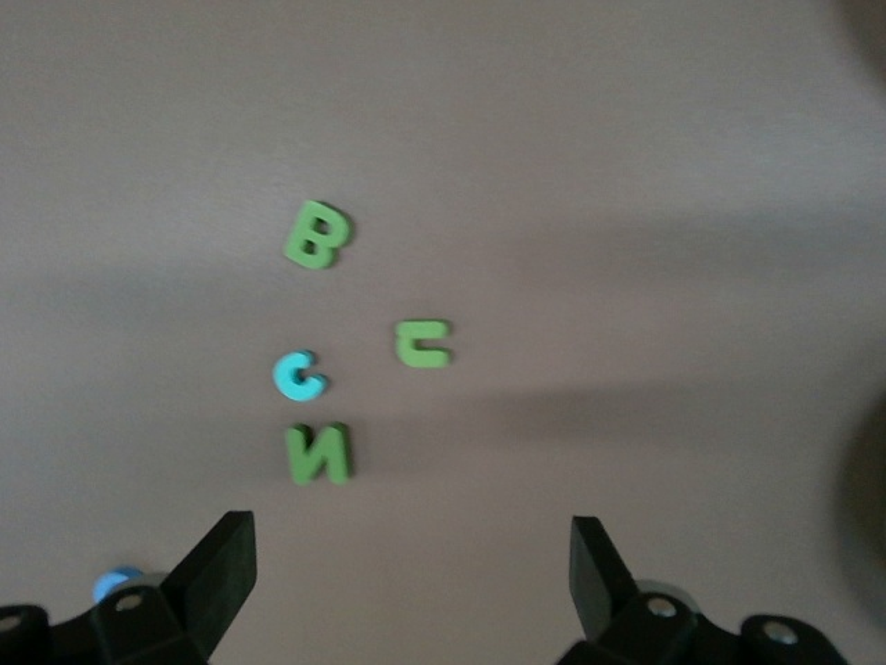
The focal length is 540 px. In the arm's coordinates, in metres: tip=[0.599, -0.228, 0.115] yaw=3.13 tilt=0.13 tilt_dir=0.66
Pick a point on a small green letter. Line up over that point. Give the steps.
Small green letter: pixel (321, 229)
Where the gripper would land: (451, 418)
Error right in the image ≈ -0.062 m
Error up in the image ≈ 0.099 m
Image right, in the arm's axes = (cos(yaw), sin(yaw)) = (cos(3.13), sin(3.13)) = (-1.000, 0.012)
Image up, in the arm's axes = (-sin(yaw), cos(yaw)) = (-0.012, -1.000)
Move = error right · image right + error up · image up = -0.062 · (-1.000, 0.012) + 0.099 · (-0.012, -1.000) = (0.061, -0.100) m
Goal = tip + move = (0.599, -0.228) + (0.061, -0.100) = (0.660, -0.328) m
Distance to move = √(0.061² + (-0.100)²) = 0.117 m
Lined up already (within 0.02 m)? 0.117 ≥ 0.02, so no
